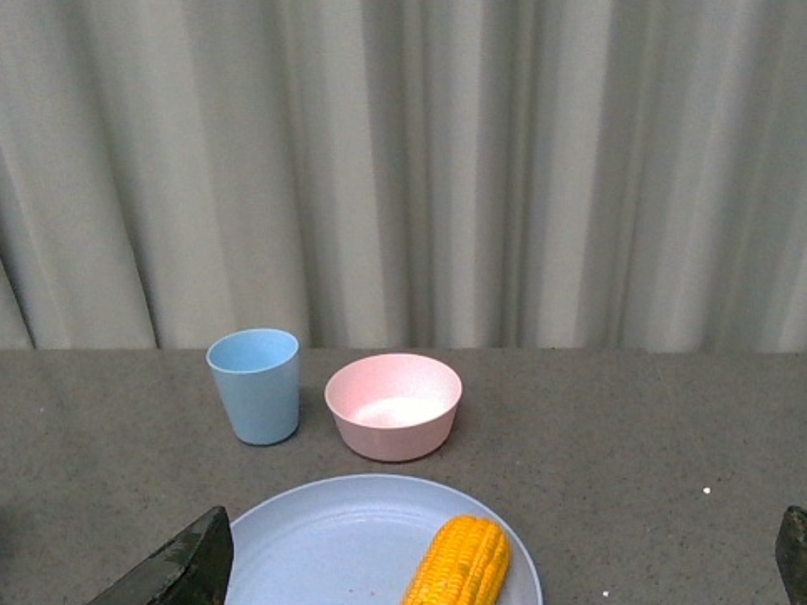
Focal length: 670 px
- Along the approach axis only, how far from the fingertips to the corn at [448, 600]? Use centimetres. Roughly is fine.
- 19 centimetres forward.
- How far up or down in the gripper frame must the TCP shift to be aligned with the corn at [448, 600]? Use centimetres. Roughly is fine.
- Move the gripper 23 centimetres down.
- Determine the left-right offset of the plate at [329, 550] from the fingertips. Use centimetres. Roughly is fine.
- Should be 8 centimetres left.
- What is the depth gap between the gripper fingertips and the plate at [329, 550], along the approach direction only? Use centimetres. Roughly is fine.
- 26 centimetres in the pointing direction.
